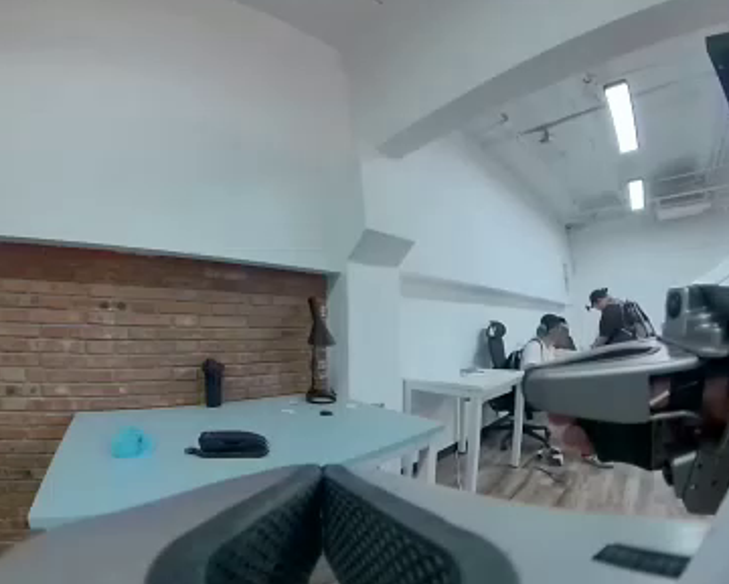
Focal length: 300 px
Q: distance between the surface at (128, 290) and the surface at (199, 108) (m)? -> The distance is about 0.92 m.
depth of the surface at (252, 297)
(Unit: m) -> It's roughly 1.44 m from the lens.
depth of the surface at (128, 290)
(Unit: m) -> Somewhere near 1.04 m.
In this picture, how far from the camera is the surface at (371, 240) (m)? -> Roughly 1.62 m.
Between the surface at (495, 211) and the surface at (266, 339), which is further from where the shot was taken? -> The surface at (495, 211) is further away.
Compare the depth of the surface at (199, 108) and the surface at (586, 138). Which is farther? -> I think the surface at (586, 138).
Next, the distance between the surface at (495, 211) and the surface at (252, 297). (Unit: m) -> Straight line: 2.88 m.
